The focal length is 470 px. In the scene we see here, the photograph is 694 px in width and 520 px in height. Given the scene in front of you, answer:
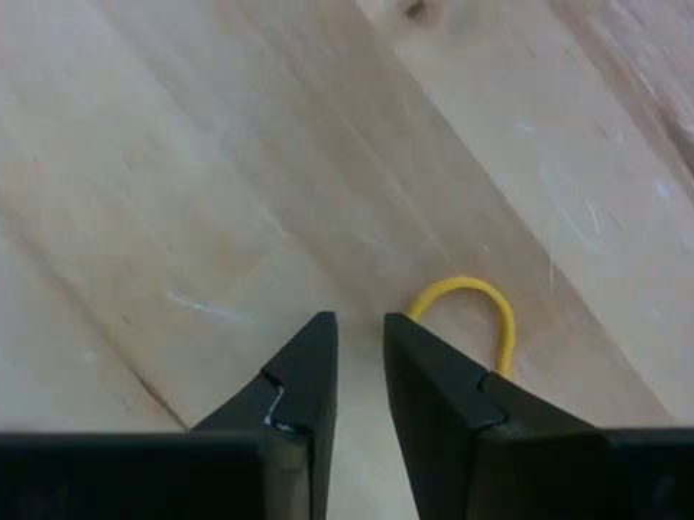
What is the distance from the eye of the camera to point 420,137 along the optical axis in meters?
0.10

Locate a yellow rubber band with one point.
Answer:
(466, 295)

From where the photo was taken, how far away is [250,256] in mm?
107

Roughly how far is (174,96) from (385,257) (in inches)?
2.32

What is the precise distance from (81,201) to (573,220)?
112mm

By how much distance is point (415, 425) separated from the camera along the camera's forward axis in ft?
0.28

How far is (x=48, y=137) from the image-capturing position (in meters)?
0.10

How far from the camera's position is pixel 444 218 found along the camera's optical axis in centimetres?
10.8

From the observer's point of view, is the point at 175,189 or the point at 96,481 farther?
the point at 175,189

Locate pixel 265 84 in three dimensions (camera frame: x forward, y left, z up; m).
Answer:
(0.101, 0.018, 0.038)

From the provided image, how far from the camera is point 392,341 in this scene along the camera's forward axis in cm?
9.9

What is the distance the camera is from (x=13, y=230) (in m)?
0.10

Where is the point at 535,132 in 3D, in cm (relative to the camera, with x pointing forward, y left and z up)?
(10.6, -4.2, 2.9)

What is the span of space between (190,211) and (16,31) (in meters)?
0.05

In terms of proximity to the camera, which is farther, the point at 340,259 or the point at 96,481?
the point at 340,259

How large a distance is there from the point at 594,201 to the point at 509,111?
0.095ft

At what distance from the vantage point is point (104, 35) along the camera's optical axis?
0.320 ft

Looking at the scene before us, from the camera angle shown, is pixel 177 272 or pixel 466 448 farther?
pixel 177 272
